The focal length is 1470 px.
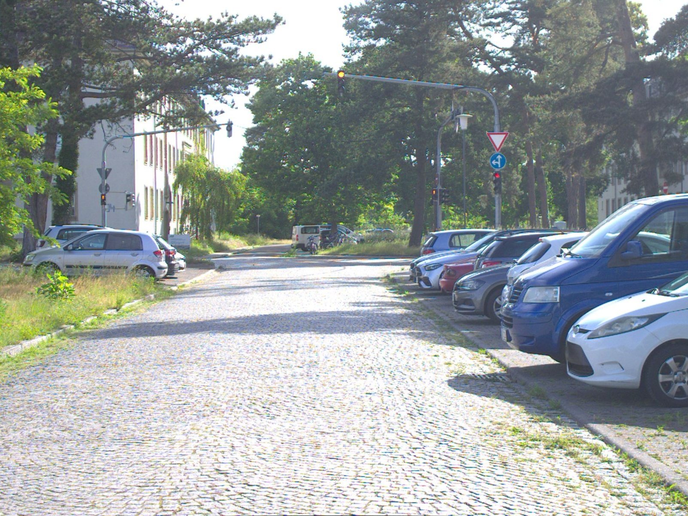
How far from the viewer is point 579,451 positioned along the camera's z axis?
35.5ft

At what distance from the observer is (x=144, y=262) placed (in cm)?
3844

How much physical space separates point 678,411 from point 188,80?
4423cm

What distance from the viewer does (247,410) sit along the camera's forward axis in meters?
12.4

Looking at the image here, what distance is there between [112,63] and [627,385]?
4679cm

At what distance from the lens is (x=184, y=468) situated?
30.7ft

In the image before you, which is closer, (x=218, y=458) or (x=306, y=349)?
(x=218, y=458)

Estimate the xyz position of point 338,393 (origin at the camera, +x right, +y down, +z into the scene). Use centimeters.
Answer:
(-5, 126, 1387)

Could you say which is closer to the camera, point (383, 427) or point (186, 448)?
point (186, 448)

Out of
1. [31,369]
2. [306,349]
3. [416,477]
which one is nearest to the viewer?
[416,477]

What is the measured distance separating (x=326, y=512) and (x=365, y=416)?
4389 millimetres

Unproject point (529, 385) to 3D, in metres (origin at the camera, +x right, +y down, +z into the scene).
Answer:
(1.99, 1.36, 15.77)

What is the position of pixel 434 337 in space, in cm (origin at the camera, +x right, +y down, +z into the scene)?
(129, 113, 2105)

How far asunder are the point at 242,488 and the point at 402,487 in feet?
3.11

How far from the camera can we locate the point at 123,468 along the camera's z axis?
9339mm

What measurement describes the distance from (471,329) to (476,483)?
14.0 meters

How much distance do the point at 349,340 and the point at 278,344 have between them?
1244 millimetres

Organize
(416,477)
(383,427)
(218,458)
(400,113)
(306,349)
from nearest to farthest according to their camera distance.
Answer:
(416,477), (218,458), (383,427), (306,349), (400,113)

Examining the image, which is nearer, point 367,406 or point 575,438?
point 575,438

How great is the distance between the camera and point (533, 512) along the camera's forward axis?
8.07 m

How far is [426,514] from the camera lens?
25.9ft

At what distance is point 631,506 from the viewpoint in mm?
8731

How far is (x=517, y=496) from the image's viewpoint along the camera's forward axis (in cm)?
876
